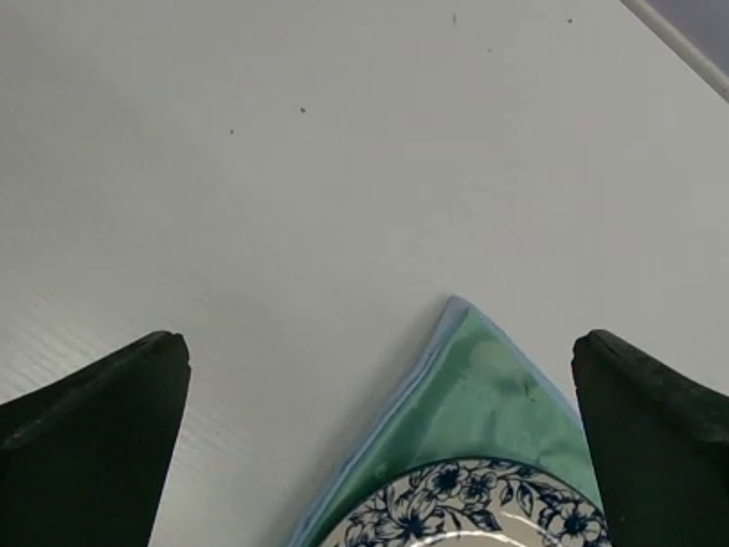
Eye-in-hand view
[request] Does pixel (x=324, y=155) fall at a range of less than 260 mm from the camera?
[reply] No
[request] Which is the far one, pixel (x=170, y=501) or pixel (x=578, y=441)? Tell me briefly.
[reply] Pixel (x=578, y=441) sits farther back.
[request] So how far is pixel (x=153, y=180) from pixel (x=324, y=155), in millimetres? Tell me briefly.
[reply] The distance is about 94 mm.
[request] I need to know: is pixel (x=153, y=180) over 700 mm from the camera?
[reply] No
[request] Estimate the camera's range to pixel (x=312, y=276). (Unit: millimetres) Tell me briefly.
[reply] The camera is 370 mm from pixel (x=312, y=276).
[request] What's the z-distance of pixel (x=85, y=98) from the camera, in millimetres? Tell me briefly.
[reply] Approximately 357 mm.
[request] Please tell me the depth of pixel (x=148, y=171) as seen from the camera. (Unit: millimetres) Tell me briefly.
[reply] It's 357 mm away.
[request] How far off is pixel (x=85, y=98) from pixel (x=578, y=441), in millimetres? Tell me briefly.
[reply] About 316 mm, straight-line.
